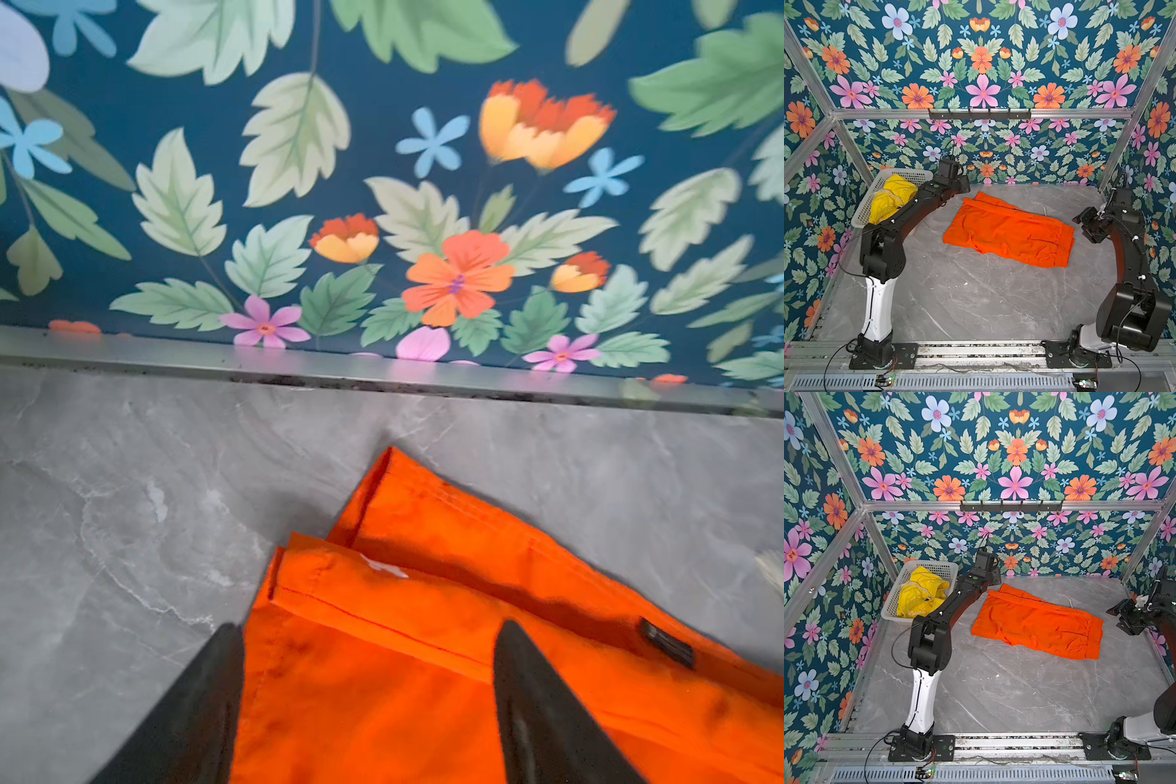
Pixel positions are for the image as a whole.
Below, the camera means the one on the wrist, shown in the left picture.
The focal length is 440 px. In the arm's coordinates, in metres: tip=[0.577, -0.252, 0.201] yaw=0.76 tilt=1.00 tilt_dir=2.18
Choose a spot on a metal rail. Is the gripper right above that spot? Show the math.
Metal rail: pixel (382, 373)
Going straight down, the gripper lands at: (293, 658)
Error right in the image: about 0.054 m
Error up in the image: about 0.185 m
Image right, in the arm's axes = (cos(yaw), sin(yaw)) = (cos(0.76), sin(0.76)) = (0.725, 0.689)
Image up, in the arm's axes = (-sin(yaw), cos(yaw)) = (-0.689, 0.725)
Move = error right * image right + error up * image up = 0.054 * (0.725, 0.689) + 0.185 * (-0.689, 0.725) = (-0.088, 0.171) m
Target = tip + move = (0.577, -0.252) + (-0.088, 0.171) = (0.489, -0.081) m
Distance to move = sqrt((-0.088)^2 + 0.171^2) = 0.192 m
Lined up (within 0.02 m)? 0.192 >= 0.02, so no
